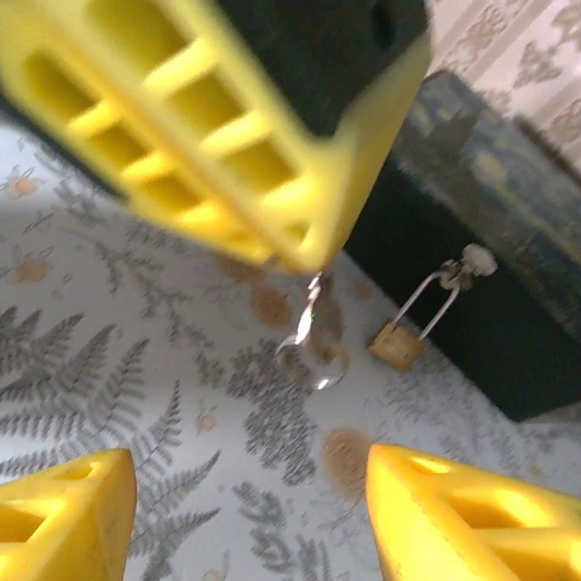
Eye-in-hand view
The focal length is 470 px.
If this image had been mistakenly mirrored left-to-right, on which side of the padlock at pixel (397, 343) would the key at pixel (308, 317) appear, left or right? right
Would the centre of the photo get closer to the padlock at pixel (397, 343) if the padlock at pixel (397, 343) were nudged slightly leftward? yes
